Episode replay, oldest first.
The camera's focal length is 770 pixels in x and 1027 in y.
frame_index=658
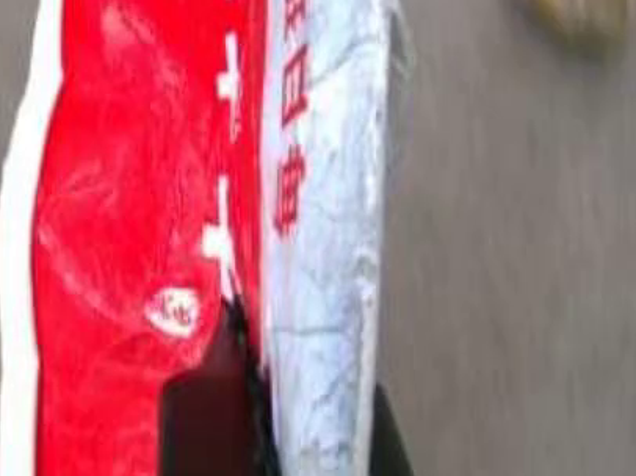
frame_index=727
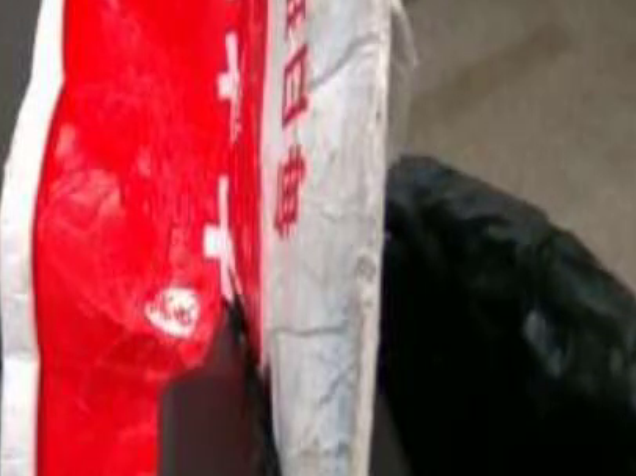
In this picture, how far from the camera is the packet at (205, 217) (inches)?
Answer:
The depth is 5.8 inches.
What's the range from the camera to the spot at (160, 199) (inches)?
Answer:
The depth is 5.9 inches.
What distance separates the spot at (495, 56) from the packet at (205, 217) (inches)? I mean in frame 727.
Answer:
approx 32.7 inches
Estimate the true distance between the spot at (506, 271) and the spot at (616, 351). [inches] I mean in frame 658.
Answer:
They're about 2.5 inches apart.
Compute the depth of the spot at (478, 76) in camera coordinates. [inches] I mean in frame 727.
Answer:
I'd say 35.9 inches.
